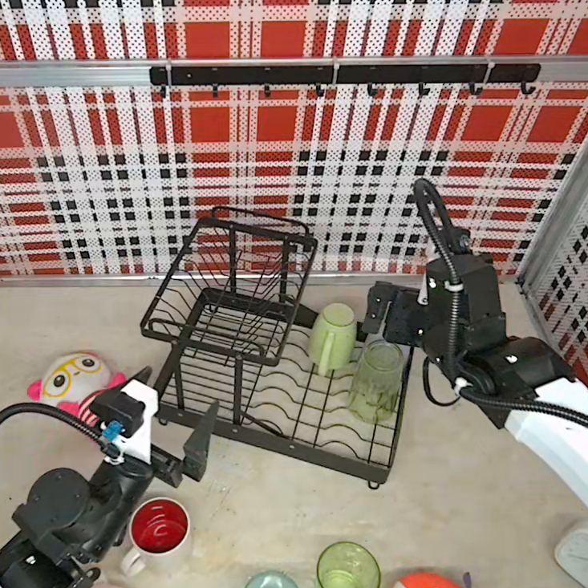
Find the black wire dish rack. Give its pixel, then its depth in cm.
(237, 365), 82.3 cm
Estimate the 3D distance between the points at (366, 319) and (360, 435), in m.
0.316
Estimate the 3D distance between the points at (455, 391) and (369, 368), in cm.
34.2
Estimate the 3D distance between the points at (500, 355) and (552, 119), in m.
0.665
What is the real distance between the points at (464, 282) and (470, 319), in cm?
3.8
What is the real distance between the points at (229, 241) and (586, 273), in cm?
66.8
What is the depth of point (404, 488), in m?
0.937
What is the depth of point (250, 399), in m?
1.018
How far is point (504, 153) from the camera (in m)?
1.053
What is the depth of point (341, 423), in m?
1.003
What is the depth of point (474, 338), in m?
0.575
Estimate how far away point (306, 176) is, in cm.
110.3
